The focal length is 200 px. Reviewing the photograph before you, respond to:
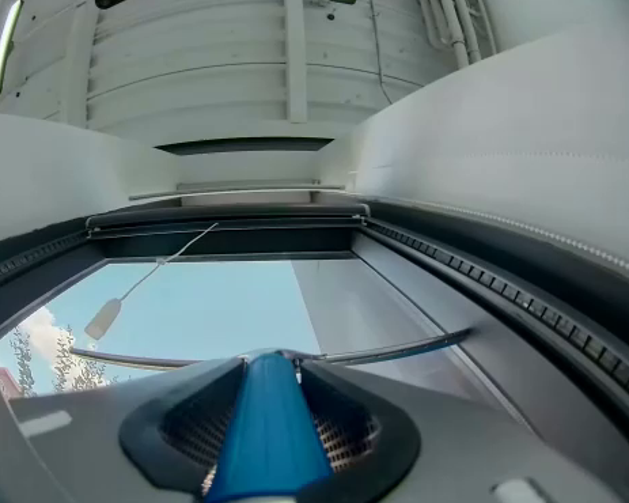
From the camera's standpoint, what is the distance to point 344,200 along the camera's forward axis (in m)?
0.663

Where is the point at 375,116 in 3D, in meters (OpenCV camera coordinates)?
(0.171, -0.353, 0.494)

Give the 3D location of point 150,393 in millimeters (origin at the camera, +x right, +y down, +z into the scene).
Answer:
(-55, 50, 48)

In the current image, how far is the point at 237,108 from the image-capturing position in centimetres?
117.3

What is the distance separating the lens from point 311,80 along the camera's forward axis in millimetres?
1230

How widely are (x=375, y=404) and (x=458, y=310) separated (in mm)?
199

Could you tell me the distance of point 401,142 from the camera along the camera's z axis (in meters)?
0.411

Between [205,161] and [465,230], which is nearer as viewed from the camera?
[465,230]

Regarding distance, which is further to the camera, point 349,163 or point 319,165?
point 319,165

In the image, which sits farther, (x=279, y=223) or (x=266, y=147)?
(x=266, y=147)

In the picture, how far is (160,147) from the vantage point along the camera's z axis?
3.201ft

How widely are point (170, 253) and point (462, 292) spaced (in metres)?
0.527

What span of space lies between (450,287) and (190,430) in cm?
26.3

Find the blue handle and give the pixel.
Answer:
[265,430]

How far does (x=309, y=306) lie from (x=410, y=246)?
0.187m

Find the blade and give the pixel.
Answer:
(405,354)

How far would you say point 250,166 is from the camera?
103.8 cm

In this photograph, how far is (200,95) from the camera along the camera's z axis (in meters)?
1.080

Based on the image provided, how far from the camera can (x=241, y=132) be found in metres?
1.059
